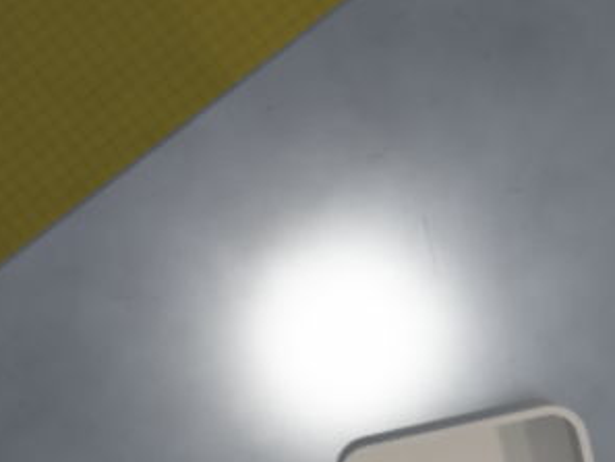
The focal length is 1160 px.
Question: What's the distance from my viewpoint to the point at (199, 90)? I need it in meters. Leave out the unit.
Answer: 1.16

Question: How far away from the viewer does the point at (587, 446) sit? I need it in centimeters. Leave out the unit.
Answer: 39

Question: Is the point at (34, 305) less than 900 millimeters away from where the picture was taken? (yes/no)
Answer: Yes

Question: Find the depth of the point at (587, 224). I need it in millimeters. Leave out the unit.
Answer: 413

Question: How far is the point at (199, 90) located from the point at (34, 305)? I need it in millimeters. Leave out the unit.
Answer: 766

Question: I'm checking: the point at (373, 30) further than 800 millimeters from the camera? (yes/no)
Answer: No

